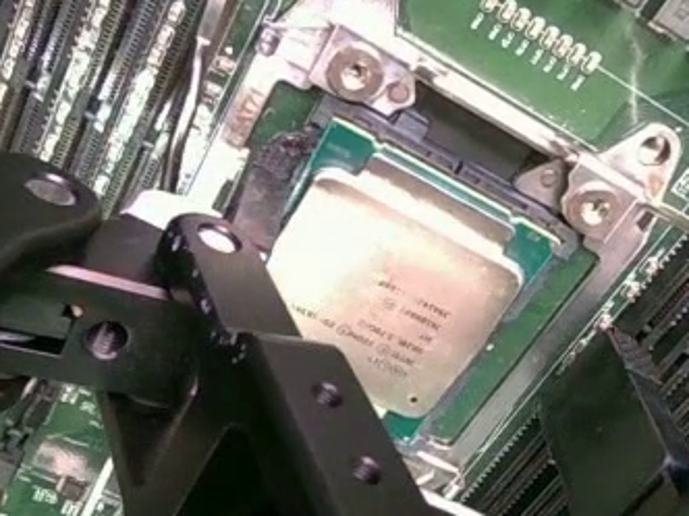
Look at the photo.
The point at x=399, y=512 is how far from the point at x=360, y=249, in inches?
It comes to 2.9 inches.
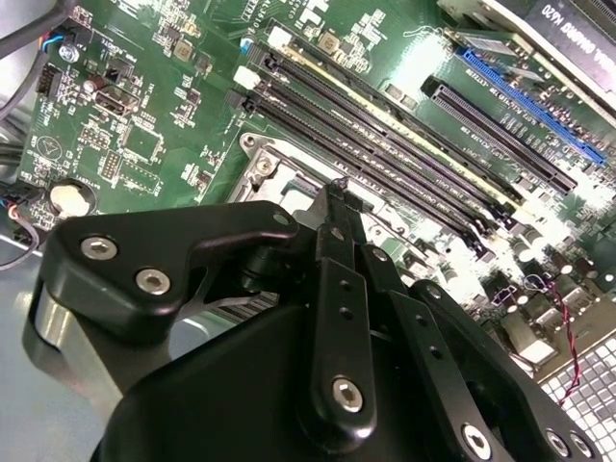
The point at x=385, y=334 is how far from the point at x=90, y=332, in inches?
It comes to 2.6 inches.
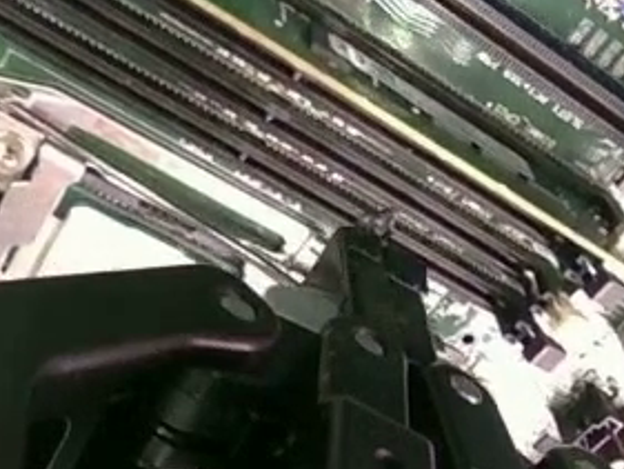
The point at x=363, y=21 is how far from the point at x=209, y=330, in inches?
It comes to 3.6 inches.
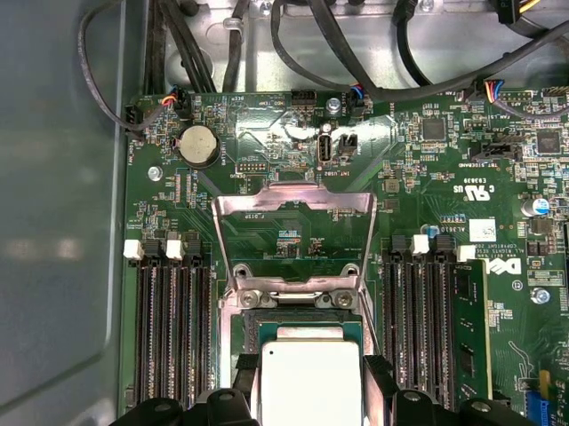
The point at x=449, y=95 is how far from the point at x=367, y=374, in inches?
It comes to 5.7 inches.
